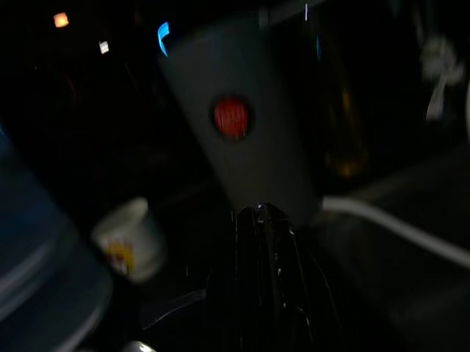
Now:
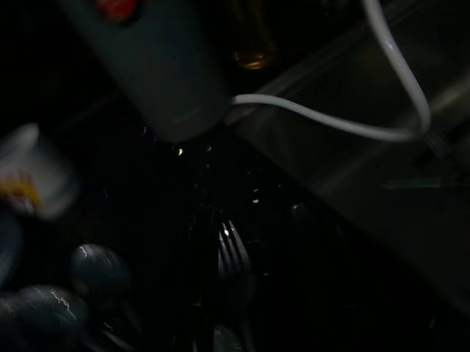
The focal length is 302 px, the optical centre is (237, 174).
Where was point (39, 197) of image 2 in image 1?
[133, 263]
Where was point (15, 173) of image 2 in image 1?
[122, 239]
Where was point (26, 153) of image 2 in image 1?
[133, 224]
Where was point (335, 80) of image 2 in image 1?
[433, 196]
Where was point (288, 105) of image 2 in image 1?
[376, 216]
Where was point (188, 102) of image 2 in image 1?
[274, 202]
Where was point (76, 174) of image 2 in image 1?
[166, 247]
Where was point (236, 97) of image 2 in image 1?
[323, 200]
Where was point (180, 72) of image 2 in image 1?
[271, 176]
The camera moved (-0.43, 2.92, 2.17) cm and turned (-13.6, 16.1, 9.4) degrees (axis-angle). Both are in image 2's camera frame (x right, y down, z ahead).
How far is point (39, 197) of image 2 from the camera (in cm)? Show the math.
Match in image 1: (133, 263)
Lens distortion: small
Corrected for the turn = (133, 263) rotated by (13.6, -16.1, -9.4) degrees = (46, 220)
Shift in y = 220 - 197 = 23 px
Pixels from centre = 220 - 174 = 46 px
Depth = (focal length * move down - pixels from centre * move ahead) / shift = (302 * 2.92 - 46 * 2.17) / 23 = (881.84 - 99.82) / 23 = 782.02 / 23 = 34.0 cm
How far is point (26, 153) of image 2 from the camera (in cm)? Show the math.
Match in image 1: (133, 224)
Lens distortion: small
Corrected for the turn = (133, 224) rotated by (13.6, -16.1, -9.4) degrees = (34, 180)
Shift in y = 180 - 153 = 27 px
Pixels from centre = 180 - 174 = 6 px
Depth = (focal length * move down - pixels from centre * move ahead) / shift = (302 * 2.92 - 6 * 2.17) / 27 = (881.84 - 13.02) / 27 = 868.82 / 27 = 32.2 cm
